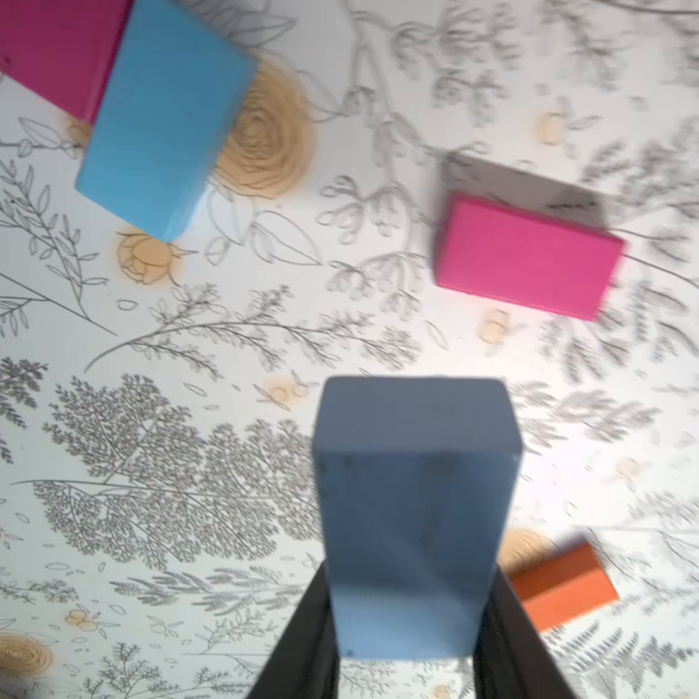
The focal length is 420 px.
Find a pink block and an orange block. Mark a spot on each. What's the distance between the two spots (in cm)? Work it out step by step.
Pink block: at (524, 259), depth ≈ 13.7 cm
Orange block: at (565, 588), depth ≈ 21.0 cm
Offset in the image plane ≈ 14.9 cm
Depth offset = 21.0 - 13.7 = 7.3 cm
Distance = sqrt(offset in the image plane^2 + depth offset^2) = sqrt(14.9^2 + 7.3^2) = 16.6 cm
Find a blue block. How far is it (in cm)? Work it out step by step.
Location: (179, 82)
Edges: (117, 215), (200, 22)
Apparent size = sqrt((200 - 117)^2 + (215 - 22)^2) = 210 px
Physical size ≈ 5.7 cm
Depth = focal length * physical size / apparent size = 420 * 5.7 / 210 = 11.4 cm
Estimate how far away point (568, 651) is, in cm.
26.1
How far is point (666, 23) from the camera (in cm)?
12.4
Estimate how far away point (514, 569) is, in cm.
22.6
